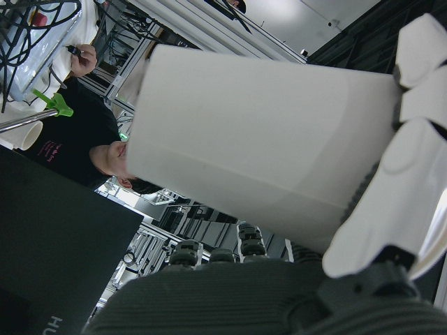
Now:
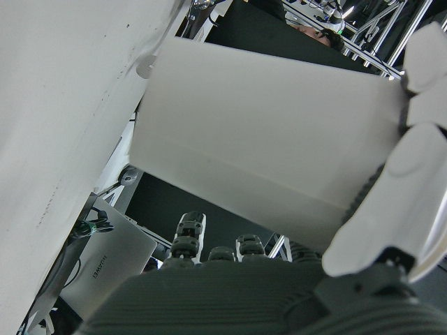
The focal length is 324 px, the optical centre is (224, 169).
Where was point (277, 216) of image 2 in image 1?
moved
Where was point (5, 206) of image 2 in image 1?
out of view
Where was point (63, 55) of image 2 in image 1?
out of view
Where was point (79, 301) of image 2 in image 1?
out of view
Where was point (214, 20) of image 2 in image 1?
out of view
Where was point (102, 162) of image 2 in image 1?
out of view
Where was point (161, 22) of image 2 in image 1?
out of view
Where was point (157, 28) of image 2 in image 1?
out of view
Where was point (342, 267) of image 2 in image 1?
on the gripper
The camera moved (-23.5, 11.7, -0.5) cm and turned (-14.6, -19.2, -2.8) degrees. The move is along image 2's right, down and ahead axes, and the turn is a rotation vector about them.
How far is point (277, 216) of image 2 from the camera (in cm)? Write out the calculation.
Same point in image 1: it moved, so can't triangulate
Depth ≈ 12.1 cm
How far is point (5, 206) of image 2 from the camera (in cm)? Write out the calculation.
Same point in image 1: out of view, so can't triangulate
Depth ≈ 27.8 cm
